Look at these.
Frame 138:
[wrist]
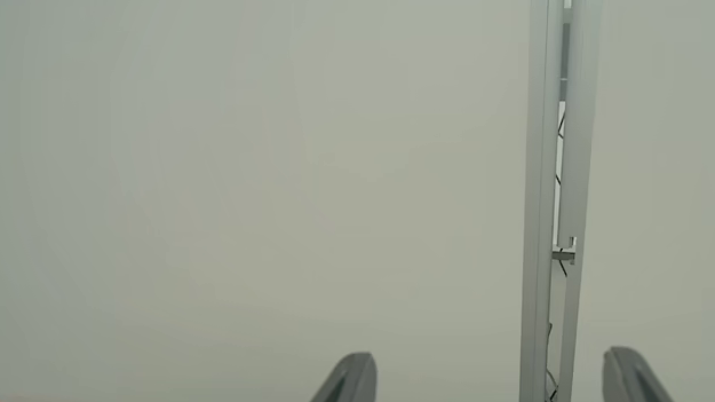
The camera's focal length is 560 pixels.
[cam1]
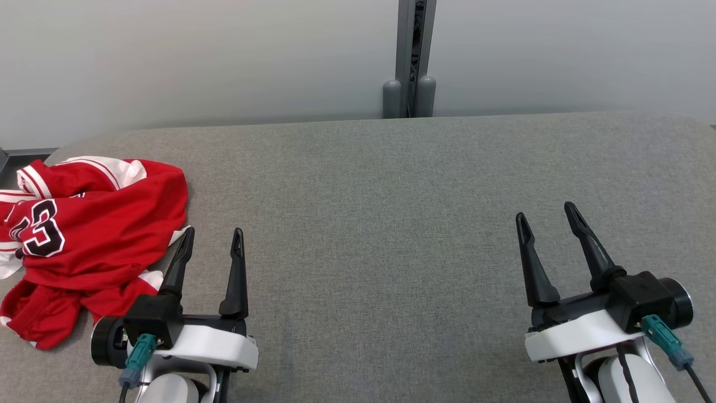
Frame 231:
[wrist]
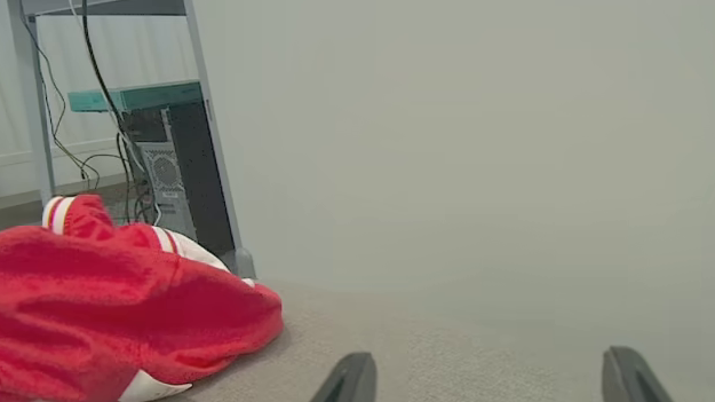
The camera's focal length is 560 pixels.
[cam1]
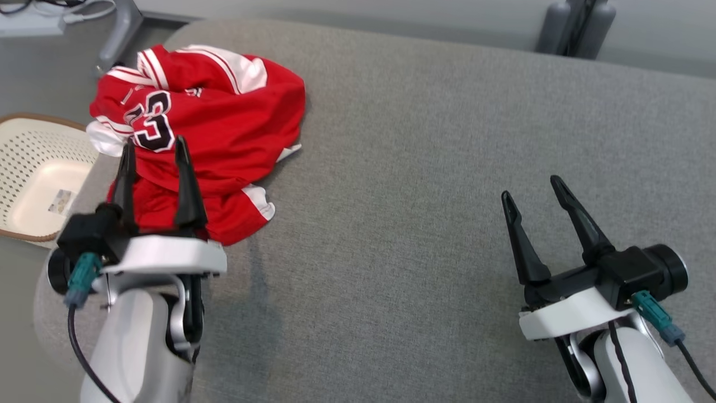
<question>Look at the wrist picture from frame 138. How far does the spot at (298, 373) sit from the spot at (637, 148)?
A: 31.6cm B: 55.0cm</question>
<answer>B</answer>
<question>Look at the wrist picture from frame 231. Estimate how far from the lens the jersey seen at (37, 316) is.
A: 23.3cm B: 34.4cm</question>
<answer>B</answer>
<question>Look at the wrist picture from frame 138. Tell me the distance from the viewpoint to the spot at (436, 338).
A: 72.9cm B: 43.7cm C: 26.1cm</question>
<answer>A</answer>
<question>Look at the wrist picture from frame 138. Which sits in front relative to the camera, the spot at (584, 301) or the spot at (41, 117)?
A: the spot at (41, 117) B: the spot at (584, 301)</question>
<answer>B</answer>
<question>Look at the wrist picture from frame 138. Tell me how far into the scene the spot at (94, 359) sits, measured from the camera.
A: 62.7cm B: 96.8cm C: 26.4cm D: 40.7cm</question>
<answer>B</answer>
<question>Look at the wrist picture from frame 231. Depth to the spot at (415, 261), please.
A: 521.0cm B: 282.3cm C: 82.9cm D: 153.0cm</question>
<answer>C</answer>
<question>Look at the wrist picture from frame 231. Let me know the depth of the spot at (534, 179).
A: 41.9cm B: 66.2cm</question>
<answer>B</answer>
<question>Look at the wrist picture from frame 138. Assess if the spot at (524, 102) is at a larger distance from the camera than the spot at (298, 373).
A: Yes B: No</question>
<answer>B</answer>
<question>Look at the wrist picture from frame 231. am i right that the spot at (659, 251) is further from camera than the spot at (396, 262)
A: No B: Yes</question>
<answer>A</answer>
